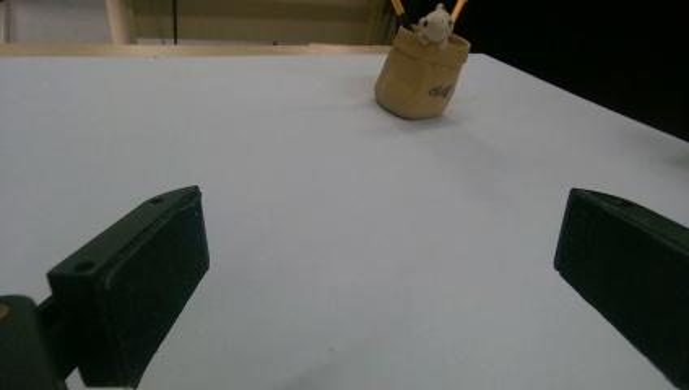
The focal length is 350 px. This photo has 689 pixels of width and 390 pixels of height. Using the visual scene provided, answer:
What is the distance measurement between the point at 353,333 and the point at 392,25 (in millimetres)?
2025

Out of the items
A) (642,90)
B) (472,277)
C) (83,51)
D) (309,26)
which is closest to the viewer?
(472,277)

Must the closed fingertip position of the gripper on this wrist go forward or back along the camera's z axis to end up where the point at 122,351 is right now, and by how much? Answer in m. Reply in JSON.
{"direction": "back", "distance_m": 0.052}

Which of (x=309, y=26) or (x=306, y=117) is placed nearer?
(x=306, y=117)

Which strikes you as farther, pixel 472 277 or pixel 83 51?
pixel 83 51

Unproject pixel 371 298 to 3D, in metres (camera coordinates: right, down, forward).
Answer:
(0.013, 0.052, 0.178)

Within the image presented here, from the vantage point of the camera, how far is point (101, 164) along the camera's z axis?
0.695 ft

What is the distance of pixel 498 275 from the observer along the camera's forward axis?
0.21m

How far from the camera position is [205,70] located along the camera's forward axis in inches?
14.01

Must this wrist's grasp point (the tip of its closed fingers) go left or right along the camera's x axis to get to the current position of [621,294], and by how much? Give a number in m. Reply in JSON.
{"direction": "right", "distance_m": 0.050}

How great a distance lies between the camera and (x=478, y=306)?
0.19 metres

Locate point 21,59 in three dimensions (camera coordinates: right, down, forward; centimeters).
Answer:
(-26.9, -11.3, 29.3)

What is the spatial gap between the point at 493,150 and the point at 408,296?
8.77 inches

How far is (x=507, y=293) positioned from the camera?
0.660 ft

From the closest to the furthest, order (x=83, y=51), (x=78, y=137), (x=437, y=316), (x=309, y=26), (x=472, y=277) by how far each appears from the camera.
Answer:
1. (x=437, y=316)
2. (x=472, y=277)
3. (x=78, y=137)
4. (x=83, y=51)
5. (x=309, y=26)

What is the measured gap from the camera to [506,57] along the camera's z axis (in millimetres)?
1275

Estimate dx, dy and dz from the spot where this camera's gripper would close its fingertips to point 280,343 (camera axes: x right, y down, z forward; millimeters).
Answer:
(-37, 61, 38)

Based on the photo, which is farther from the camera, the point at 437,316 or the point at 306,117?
the point at 306,117

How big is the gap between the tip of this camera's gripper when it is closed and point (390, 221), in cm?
12.0

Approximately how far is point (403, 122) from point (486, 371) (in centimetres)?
24.8

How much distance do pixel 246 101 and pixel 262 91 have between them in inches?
1.12

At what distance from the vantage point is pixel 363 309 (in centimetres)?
17.2

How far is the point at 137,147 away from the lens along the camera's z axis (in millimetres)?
234

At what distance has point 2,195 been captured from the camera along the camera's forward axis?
0.584 feet

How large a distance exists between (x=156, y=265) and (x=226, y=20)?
1.66 meters

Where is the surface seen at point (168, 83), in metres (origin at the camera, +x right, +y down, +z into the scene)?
(-0.158, -0.100, 0.315)

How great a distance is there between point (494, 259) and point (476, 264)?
1.6 cm
